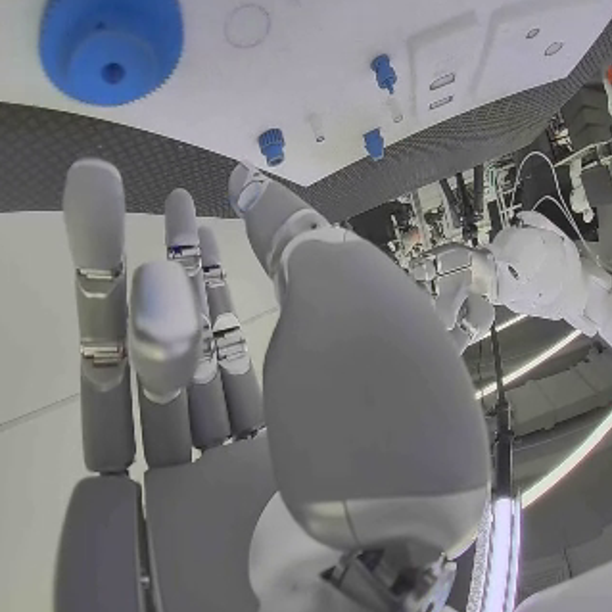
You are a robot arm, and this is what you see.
Question: Can you tell how far the blue gear at pixel column 110, row 29 is from the camera?
Answer: About 5.2 cm

